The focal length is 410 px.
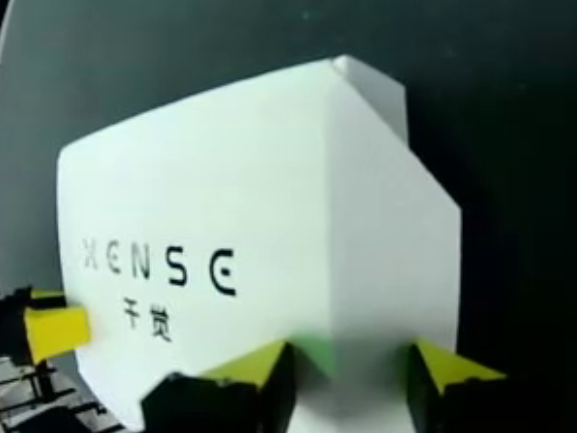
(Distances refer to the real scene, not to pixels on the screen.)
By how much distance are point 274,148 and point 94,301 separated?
148mm

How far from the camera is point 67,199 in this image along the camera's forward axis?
217 mm

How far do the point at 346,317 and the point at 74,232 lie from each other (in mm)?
176

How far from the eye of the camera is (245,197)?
120 mm

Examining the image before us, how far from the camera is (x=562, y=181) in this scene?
10.2 centimetres

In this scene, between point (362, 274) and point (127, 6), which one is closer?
point (362, 274)

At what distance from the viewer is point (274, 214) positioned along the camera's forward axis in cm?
11.3

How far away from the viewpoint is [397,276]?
0.102 m

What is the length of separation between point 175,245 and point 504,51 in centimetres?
13.1

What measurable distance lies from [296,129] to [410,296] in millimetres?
54

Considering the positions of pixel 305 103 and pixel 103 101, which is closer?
pixel 305 103

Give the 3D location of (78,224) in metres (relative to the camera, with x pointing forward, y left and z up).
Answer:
(0.204, 0.117, -0.006)

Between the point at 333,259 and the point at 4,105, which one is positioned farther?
the point at 4,105

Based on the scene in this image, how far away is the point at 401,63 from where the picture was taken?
133mm

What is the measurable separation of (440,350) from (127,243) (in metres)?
0.131

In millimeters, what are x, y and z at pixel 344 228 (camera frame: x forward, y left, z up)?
(103, -14, -3)

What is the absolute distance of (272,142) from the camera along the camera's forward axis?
113 millimetres

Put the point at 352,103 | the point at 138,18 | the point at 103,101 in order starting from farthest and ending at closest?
the point at 103,101
the point at 138,18
the point at 352,103

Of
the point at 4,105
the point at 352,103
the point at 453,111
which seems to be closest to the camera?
the point at 352,103

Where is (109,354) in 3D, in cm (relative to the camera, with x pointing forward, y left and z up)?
(19.4, 9.6, -7.3)

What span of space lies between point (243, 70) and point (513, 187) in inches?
5.03

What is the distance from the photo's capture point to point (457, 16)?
11.8 centimetres

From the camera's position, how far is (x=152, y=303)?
15.7 cm
